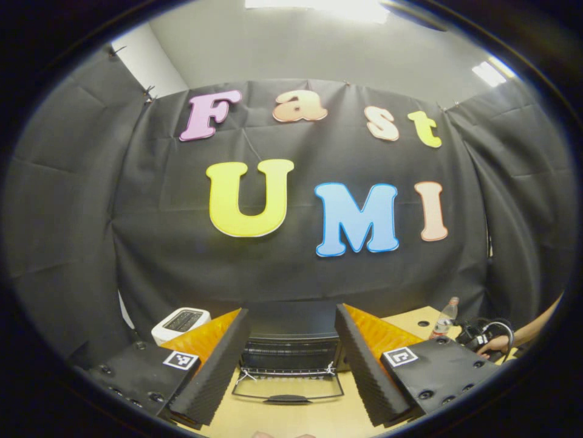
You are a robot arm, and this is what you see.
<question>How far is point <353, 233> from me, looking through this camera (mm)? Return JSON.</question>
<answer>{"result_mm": 747}</answer>
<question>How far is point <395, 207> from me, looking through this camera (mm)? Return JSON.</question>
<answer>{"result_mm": 763}</answer>
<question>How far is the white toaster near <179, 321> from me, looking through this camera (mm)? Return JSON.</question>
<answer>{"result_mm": 449}</answer>
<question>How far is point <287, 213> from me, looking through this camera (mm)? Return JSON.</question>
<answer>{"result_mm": 744}</answer>
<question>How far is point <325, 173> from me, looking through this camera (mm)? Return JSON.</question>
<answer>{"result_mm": 777}</answer>
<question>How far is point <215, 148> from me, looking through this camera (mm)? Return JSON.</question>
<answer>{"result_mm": 769}</answer>
